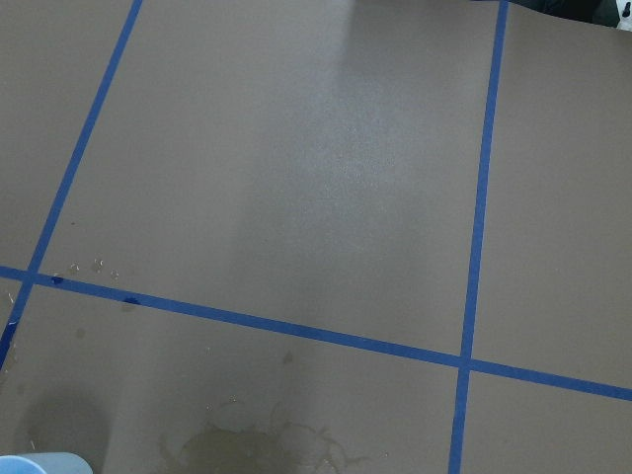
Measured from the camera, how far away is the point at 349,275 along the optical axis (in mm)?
422

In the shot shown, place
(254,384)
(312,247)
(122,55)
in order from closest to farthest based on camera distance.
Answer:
(254,384) → (312,247) → (122,55)

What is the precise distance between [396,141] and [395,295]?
0.511 feet

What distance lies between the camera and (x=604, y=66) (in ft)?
1.607

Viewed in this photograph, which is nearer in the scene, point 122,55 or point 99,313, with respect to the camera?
point 99,313

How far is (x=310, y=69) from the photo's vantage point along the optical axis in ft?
1.575

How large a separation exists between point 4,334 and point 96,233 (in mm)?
116

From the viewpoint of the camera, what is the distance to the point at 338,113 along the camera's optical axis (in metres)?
0.467

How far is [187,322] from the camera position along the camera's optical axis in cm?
40.6

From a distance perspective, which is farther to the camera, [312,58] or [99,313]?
[312,58]

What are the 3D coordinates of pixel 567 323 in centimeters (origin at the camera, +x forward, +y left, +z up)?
(41.5, -22.9, -8.0)

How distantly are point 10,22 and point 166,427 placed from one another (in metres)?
0.453

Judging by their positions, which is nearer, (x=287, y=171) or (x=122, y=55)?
(x=287, y=171)

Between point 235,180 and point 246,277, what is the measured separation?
97 millimetres

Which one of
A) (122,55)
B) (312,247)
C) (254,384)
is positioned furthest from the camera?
(122,55)

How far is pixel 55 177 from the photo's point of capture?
17.35 inches

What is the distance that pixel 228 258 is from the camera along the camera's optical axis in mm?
423

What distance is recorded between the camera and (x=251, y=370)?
0.397m

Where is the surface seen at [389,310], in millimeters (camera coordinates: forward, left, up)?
(414, -67, -68)

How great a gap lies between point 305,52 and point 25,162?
0.993ft

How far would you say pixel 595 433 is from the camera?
1.281ft

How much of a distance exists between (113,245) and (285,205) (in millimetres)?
165

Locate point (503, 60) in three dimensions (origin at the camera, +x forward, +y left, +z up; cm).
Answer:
(48.8, -20.1, 18.8)
